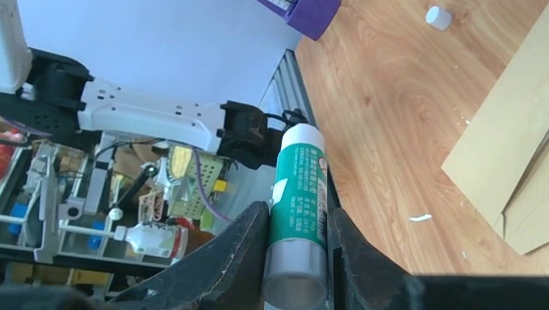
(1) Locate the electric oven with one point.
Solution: Not in this picture
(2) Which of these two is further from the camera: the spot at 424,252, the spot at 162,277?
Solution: The spot at 424,252
